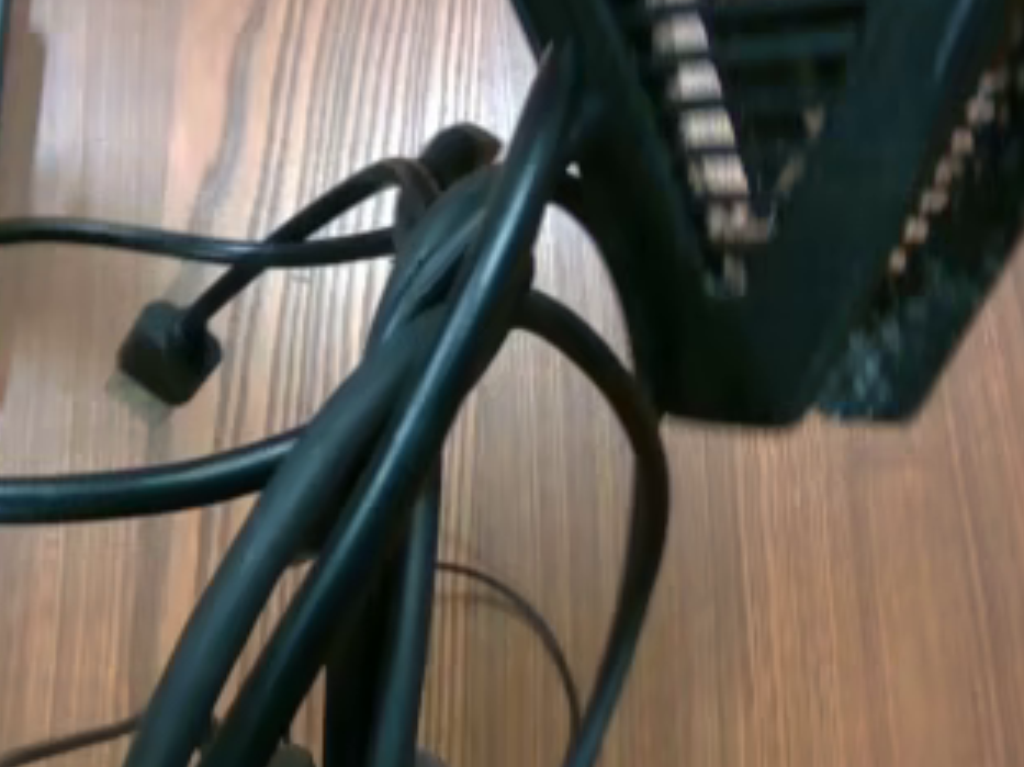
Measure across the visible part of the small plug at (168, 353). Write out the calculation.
Physical span ≈ 4.3 cm
Edges: (131, 326), (205, 381)
Span in the image = √((205 - 131)² + (381 - 326)²) = 92 px
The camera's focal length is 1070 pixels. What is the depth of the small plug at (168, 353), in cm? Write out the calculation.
Distance from the camera = focal length × physical span / span in the image = 1070 × 4.3 / 92 = 50.0 cm
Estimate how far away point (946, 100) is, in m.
0.10
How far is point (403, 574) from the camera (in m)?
0.09
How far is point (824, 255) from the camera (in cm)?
10.3
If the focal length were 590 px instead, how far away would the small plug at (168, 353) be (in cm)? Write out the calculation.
Distance from the camera = focal length × physical span / span in the image = 590 × 4.3 / 92 = 27.6 cm
